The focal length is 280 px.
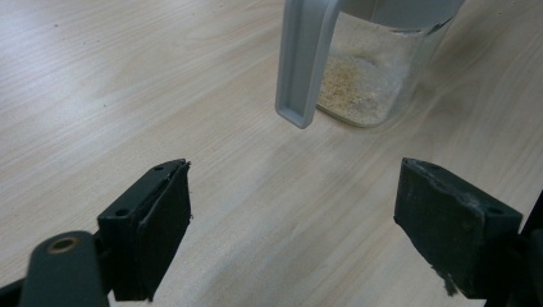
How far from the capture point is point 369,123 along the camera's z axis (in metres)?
0.17

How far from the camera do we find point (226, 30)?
0.804ft

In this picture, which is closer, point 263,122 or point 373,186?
point 373,186

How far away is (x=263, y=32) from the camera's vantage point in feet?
0.80

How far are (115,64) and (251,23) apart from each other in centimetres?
12.0

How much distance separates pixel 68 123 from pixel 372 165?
192 millimetres

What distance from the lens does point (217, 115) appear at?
0.603 ft

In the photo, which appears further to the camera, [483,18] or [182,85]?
[483,18]

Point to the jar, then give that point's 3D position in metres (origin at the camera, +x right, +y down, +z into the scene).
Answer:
(378, 70), at (0.055, -0.043, 0.144)

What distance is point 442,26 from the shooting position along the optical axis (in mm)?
131

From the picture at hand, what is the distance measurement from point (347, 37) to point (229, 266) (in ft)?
0.41

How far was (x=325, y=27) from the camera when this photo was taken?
0.11 m

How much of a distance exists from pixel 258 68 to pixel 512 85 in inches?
7.49

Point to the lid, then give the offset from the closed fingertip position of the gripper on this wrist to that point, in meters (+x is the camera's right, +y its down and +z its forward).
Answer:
(305, 60), offset (0.005, -0.049, 0.010)

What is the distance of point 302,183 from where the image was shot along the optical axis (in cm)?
15.4

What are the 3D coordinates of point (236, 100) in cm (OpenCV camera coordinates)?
(-2.4, -3.7, 19.2)

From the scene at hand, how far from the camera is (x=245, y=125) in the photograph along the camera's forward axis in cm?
17.8

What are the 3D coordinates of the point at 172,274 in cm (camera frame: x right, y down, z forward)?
(-4.5, 5.5, 12.5)

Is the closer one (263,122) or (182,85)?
(263,122)
